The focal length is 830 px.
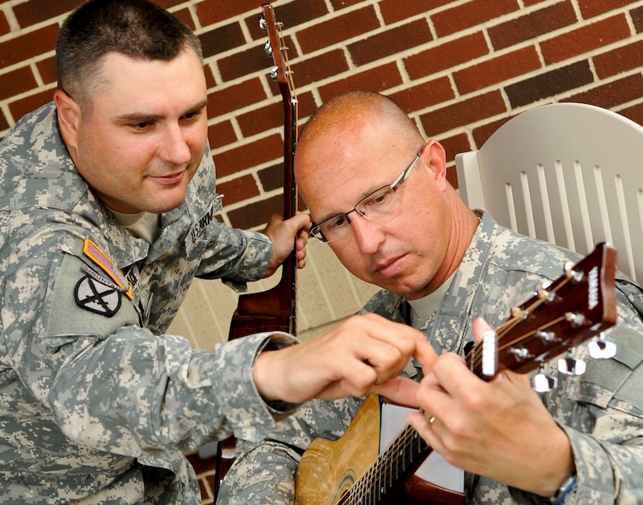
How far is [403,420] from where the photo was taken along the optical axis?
1.54 m

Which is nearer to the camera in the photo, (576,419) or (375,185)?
(576,419)

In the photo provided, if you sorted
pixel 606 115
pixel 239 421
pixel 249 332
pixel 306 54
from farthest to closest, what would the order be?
pixel 306 54 > pixel 249 332 > pixel 606 115 > pixel 239 421

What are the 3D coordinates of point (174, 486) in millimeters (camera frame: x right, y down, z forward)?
(-358, 568, 2008)

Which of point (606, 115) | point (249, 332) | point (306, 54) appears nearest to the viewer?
point (606, 115)

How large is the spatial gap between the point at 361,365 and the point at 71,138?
0.92 m

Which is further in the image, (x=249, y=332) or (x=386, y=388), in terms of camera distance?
(x=249, y=332)

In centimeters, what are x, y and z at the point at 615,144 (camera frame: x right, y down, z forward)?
(55, -20, 156)

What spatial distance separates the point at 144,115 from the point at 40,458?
80 cm

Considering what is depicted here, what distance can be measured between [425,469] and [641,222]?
0.62 meters

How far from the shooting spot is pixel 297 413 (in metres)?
1.91

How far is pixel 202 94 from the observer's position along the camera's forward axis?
167cm

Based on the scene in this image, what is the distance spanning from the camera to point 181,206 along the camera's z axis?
1.99 metres

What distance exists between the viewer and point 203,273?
2285mm

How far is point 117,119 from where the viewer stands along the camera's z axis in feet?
5.18

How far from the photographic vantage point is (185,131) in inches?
66.4

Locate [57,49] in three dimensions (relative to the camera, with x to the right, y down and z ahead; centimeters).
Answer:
(-54, -42, 169)

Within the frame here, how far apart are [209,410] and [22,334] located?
1.35 feet

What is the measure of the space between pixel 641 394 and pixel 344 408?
792 millimetres

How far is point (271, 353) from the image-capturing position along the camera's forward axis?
1.18 m

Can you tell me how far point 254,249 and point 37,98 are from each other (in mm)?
996

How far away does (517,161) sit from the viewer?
1.94 metres

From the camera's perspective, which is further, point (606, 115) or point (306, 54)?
point (306, 54)
